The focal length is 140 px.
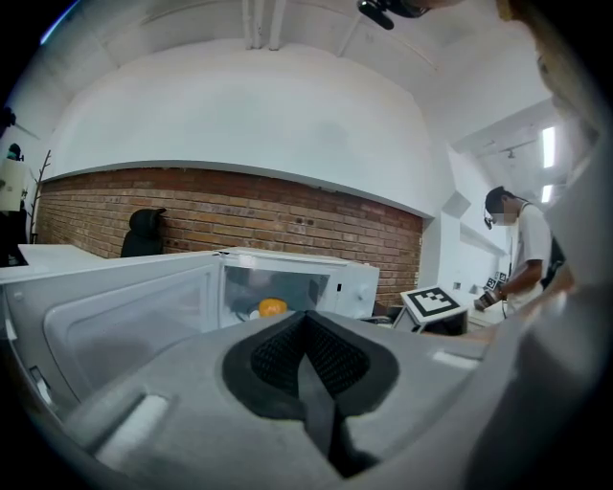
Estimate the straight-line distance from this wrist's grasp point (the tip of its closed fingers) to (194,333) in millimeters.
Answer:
289

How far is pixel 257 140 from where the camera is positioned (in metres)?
0.683

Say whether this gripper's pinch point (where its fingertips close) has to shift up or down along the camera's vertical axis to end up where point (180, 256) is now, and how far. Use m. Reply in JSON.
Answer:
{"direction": "up", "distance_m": 0.034}

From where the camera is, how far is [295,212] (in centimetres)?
87.6

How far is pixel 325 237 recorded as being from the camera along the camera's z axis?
36.21 inches

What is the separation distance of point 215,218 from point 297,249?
0.524m

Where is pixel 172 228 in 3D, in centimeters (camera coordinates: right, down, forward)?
(-82.4, -9.5, 69.6)

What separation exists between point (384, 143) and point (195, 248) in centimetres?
149.1

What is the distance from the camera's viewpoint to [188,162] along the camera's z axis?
0.615 metres

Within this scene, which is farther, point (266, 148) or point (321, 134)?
point (321, 134)

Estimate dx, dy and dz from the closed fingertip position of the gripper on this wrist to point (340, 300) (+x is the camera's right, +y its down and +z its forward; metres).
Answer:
(0.089, 0.112, 0.292)

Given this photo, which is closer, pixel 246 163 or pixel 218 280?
pixel 218 280

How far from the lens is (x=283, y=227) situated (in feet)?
2.817

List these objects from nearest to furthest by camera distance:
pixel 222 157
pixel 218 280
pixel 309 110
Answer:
pixel 218 280 → pixel 222 157 → pixel 309 110

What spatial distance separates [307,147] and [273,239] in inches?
22.91

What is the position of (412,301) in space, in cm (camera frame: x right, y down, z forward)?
(13.5, 7.5, 15.5)

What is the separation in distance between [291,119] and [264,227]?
0.697m

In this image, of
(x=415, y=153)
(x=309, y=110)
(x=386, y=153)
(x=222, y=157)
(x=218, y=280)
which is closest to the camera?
(x=218, y=280)

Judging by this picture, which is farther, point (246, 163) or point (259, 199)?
point (259, 199)

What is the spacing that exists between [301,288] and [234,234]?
502 mm

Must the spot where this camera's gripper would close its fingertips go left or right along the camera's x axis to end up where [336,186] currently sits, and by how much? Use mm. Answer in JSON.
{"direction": "right", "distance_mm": 170}

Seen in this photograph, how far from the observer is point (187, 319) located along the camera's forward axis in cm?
20.0

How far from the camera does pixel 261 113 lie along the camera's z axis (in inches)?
26.76

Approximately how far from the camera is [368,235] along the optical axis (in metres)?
0.996

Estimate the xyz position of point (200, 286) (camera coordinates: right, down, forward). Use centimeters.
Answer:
(-21.3, 8.6, 24.5)

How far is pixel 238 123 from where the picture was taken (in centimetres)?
65.1

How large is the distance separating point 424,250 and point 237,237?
5.000 feet
